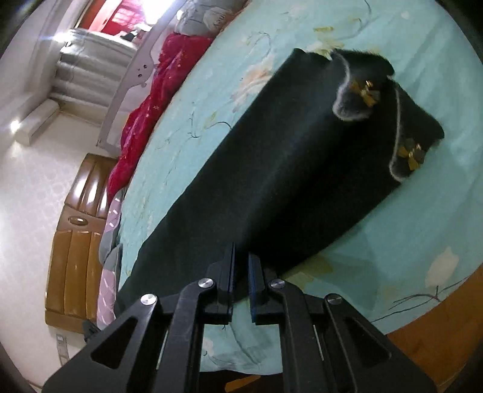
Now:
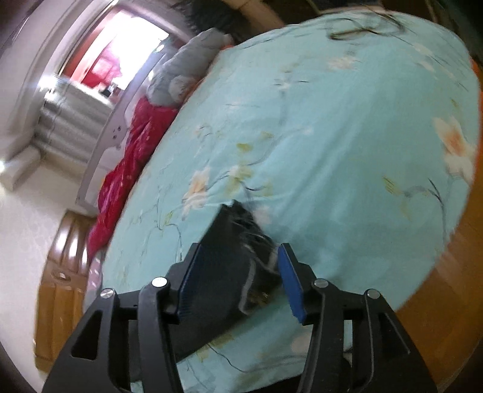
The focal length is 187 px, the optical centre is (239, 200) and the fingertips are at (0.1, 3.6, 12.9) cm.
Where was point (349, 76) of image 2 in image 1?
out of view
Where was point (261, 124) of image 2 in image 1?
[344, 11]
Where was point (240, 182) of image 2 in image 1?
[328, 51]
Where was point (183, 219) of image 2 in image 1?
[235, 110]
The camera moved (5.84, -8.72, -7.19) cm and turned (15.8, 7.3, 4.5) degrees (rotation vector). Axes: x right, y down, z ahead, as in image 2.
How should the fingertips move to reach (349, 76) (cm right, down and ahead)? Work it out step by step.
Match in image 1: out of view, so can't triangulate
Depth ≈ 16.7 cm
Right of the camera ≈ 14.0 cm
Down from the camera ≈ -15.8 cm
From the fingertips = (right, down, depth) - fingertips = (14.0, -15.8, 16.7) - (0.1, 3.6, 12.9) = (13.9, -19.4, 3.8) cm
Between the fingers? no
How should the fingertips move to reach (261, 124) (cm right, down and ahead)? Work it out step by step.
Match in image 1: (344, 11)
Lens distortion: too large to triangulate
Depth ≈ 25.9 cm
Right of the camera ≈ 3.2 cm
Down from the camera ≈ -11.1 cm
From the fingertips = (right, down, depth) - fingertips = (3.2, -11.1, 25.9) - (0.1, 3.6, 12.9) = (3.1, -14.7, 13.0) cm
Between the fingers? no
